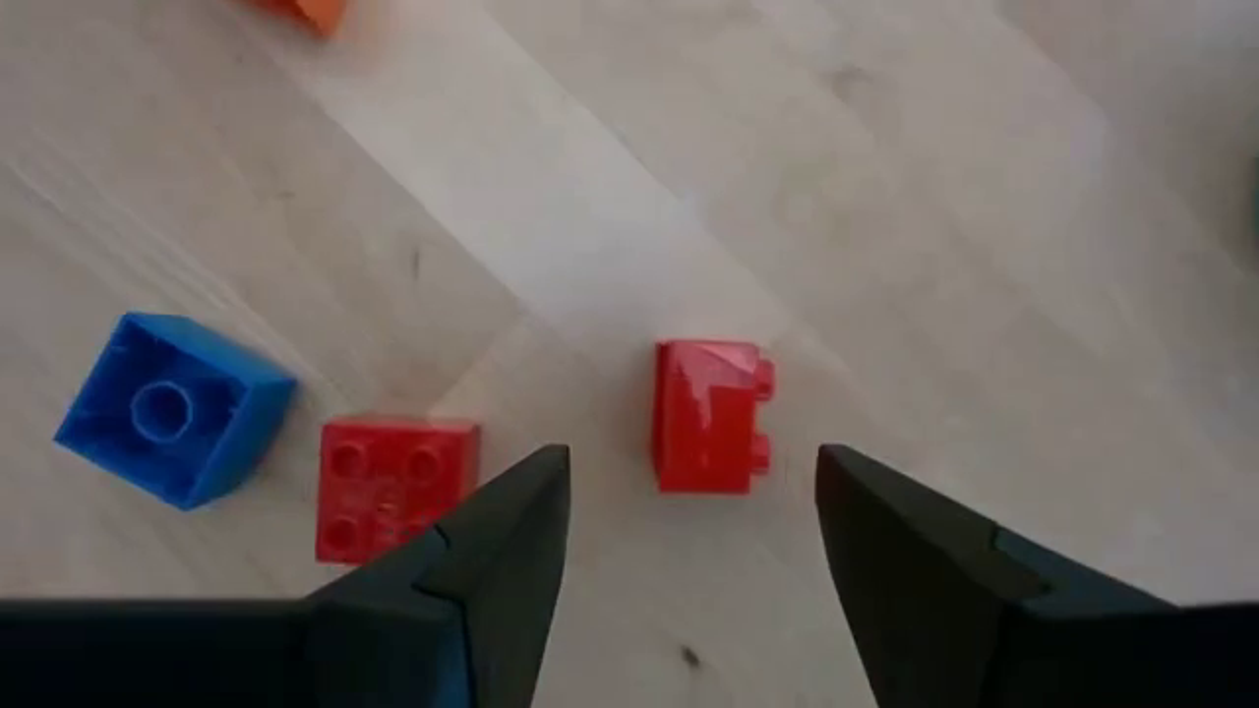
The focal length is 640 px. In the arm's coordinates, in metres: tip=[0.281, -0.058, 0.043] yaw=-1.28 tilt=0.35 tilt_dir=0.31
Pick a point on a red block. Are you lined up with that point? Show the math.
Red block: at (709, 415)
Spot straight below the gripper: (686, 447)
Gap right in the picture ≈ 0.005 m
Gap up in the picture ≈ 0.007 m
Picture right, in the arm's axes = (cos(yaw), sin(yaw)) = (cos(-1.28), sin(-1.28)) = (0.287, -0.958)
Picture up, in the arm's axes = (-sin(yaw), cos(yaw)) = (0.958, 0.287)
Move = gap right × picture right + gap up × picture up = 0.005 × (0.287, -0.958) + 0.007 × (0.958, 0.287) = (0.008, -0.003) m
Goal = tip + move = (0.281, -0.058) + (0.008, -0.003) = (0.289, -0.061) m
Length of the move = √(0.008² + (-0.003)²) = 0.009 m
Lined up (within 0.02 m)? 0.009 < 0.02, so yes
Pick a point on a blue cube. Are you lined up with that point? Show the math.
Blue cube: at (174, 406)
Spot straight below the gripper: (686, 447)
Gap right in the picture ≈ -0.110 m
Gap up in the picture ≈ 0.008 m
Picture right, in the arm's axes = (cos(yaw), sin(yaw)) = (cos(-1.28), sin(-1.28)) = (0.287, -0.958)
Picture up, in the arm's axes = (-sin(yaw), cos(yaw)) = (0.958, 0.287)
Move = gap right × picture right + gap up × picture up = -0.110 × (0.287, -0.958) + 0.008 × (0.958, 0.287) = (-0.024, 0.108) m
Goal = tip + move = (0.281, -0.058) + (-0.024, 0.108) = (0.257, 0.050) m
Length of the move = √((-0.024)² + 0.108²) = 0.111 m
Lined up (within 0.02 m)? 0.111 ≥ 0.02, so no
